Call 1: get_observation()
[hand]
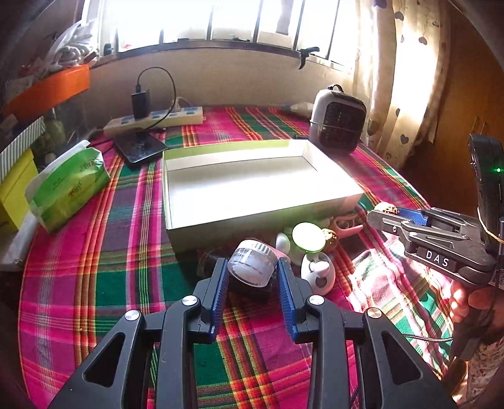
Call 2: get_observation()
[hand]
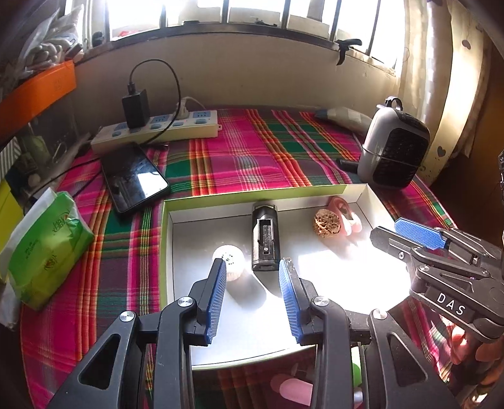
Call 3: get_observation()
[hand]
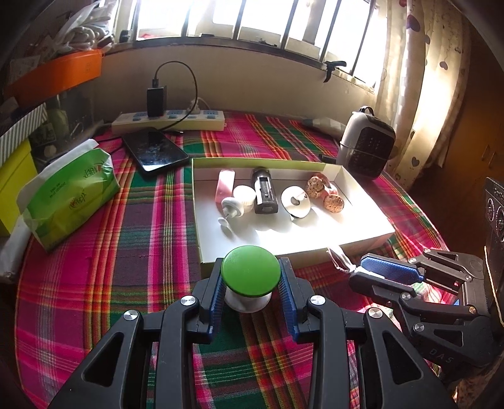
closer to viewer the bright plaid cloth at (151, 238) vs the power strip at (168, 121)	The bright plaid cloth.
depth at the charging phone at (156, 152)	10.6 inches.
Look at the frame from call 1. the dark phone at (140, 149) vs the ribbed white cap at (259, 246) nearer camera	The ribbed white cap.
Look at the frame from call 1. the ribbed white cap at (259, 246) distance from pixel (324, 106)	12.6 inches.
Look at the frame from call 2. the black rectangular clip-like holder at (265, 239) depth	6.8 inches.
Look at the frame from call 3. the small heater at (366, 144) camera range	11.8 inches.
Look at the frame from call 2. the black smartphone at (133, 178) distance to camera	9.1 inches.
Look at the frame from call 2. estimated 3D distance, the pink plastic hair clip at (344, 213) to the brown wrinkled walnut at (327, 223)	1.4 inches.
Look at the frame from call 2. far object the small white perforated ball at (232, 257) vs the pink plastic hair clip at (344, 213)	The pink plastic hair clip.
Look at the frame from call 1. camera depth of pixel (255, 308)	6.0 inches.
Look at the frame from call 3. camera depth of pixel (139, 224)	7.3 inches.
